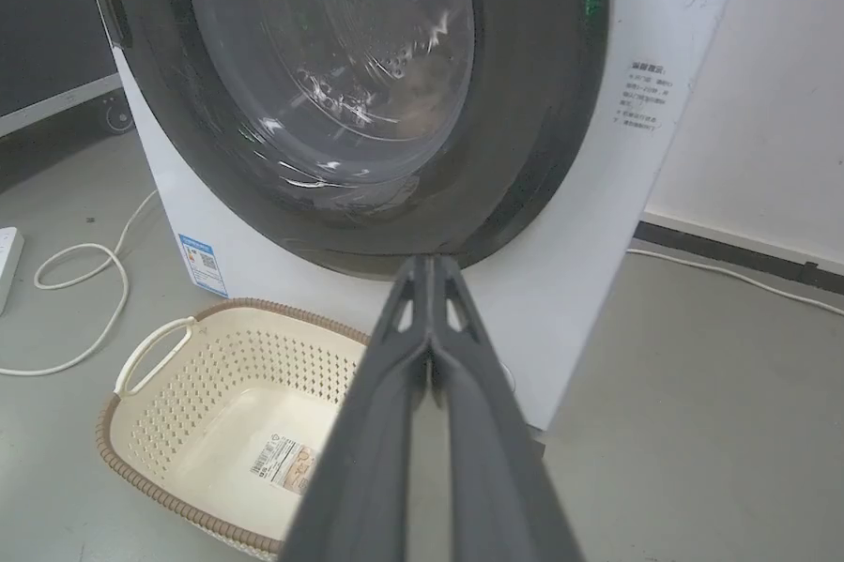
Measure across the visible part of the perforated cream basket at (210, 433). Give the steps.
Real size ≈ 25.0 cm
Edge pixels: (177, 512), (267, 302)
Apparent size = √((267 - 177)² + (512 - 302)²) = 228 px
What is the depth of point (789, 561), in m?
0.502
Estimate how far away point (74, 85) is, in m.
1.079
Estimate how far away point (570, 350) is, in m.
0.494
